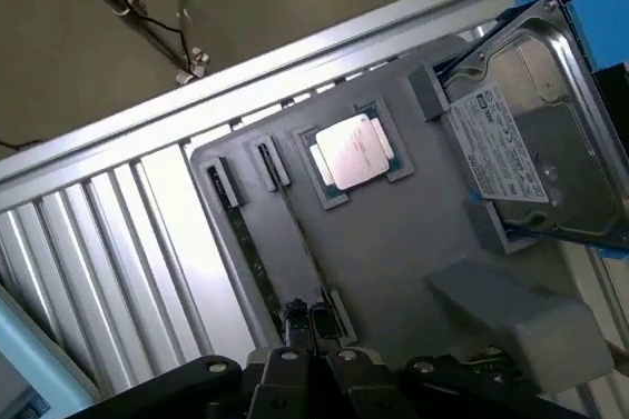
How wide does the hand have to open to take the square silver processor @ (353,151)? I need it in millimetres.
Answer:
Around 49 mm, I'd say.
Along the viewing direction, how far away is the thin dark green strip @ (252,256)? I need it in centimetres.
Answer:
29.1 cm from the camera.
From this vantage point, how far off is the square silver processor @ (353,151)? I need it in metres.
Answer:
That's 0.286 m.
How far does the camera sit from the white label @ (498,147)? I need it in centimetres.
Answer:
Around 22.5 cm.
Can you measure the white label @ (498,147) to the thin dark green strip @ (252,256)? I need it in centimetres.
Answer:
16.0 cm
